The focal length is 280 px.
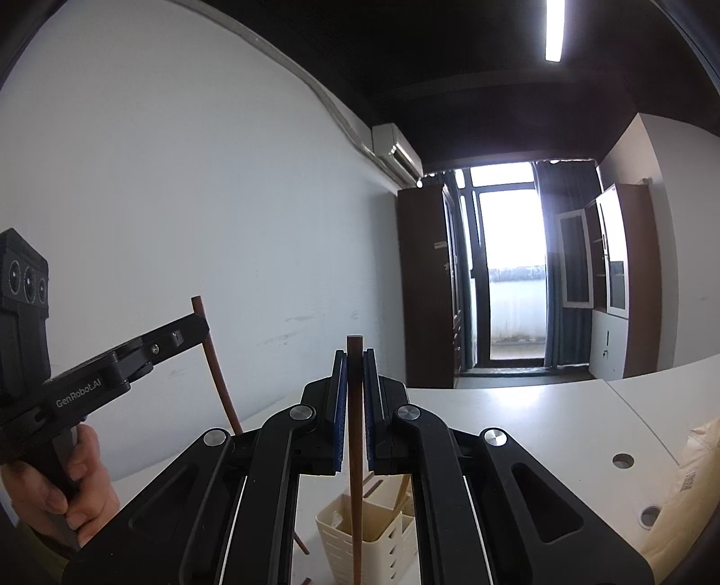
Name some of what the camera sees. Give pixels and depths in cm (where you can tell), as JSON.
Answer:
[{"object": "white table", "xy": [540, 418], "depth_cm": 53.3}, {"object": "beige bag", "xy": [693, 495]}]

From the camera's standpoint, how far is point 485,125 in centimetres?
194.6

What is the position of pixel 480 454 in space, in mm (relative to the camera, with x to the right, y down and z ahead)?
(35, 46, 65)

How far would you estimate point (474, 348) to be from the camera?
9.187 ft

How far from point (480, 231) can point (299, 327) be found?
2402 millimetres

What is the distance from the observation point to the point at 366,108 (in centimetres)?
171.4

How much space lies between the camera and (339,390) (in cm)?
9.7

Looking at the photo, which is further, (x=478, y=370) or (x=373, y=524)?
(x=478, y=370)

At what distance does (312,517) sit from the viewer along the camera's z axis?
34.6 centimetres

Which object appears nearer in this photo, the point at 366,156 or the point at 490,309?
the point at 366,156

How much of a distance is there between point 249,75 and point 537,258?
289.5cm

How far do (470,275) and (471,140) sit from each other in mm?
1390

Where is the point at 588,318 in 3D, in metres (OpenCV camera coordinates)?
(2.219, 0.238, 1.990)

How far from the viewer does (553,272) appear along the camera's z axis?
2.246 metres

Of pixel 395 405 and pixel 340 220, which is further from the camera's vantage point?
pixel 340 220

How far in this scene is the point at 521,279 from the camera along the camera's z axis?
2580mm

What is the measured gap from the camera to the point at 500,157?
88.53 inches

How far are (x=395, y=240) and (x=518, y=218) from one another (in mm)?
1515
